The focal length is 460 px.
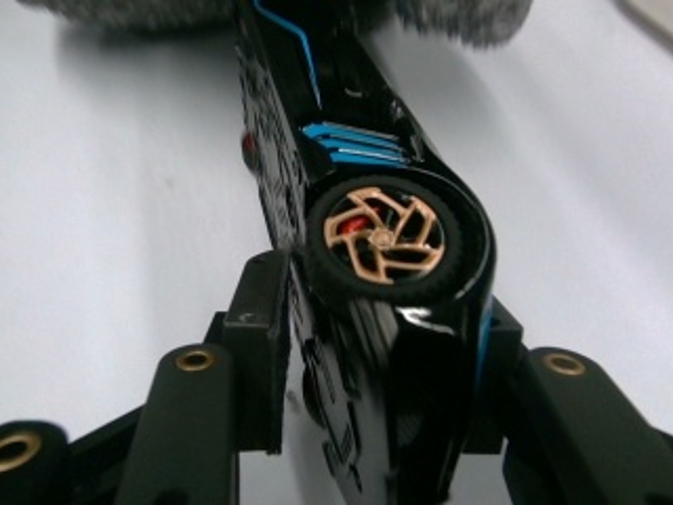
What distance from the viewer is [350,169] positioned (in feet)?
0.244

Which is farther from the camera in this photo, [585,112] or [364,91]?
[585,112]

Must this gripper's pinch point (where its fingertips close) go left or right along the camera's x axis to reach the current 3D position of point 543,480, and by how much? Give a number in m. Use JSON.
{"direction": "right", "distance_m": 0.025}

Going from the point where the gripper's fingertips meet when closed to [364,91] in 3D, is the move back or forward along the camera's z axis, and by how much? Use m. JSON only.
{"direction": "back", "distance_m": 0.027}

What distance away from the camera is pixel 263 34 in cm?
9.5

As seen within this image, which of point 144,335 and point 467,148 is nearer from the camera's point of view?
point 144,335

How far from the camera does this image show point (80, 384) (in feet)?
0.400

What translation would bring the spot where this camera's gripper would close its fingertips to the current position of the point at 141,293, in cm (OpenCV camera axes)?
(-6.1, 0.6, 2.4)

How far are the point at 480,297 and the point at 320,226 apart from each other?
24mm

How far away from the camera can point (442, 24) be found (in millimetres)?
138

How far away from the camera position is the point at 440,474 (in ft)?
0.217

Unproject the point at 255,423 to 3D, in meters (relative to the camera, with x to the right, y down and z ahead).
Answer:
(-0.013, 0.027, 0.070)

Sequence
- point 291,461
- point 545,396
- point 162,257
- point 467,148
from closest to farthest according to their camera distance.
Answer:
1. point 545,396
2. point 291,461
3. point 162,257
4. point 467,148

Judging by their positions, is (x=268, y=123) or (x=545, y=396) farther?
(x=268, y=123)

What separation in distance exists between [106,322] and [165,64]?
11.7 cm

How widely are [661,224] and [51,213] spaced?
21.0 cm

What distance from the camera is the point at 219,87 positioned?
0.607ft

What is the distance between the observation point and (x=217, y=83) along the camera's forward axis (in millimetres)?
186

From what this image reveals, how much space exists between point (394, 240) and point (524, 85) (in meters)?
0.165

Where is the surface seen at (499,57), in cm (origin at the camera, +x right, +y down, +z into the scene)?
(7.2, -8.6, 20.7)

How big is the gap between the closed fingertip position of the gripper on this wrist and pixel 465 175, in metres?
0.081

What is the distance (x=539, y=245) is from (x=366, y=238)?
0.111 metres

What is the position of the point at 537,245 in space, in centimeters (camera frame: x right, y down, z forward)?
(6.7, -0.2, 15.7)

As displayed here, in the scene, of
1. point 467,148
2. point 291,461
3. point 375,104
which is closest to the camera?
point 375,104

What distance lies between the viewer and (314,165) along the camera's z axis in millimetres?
75

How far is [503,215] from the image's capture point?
6.39 inches

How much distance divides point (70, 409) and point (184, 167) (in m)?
0.087
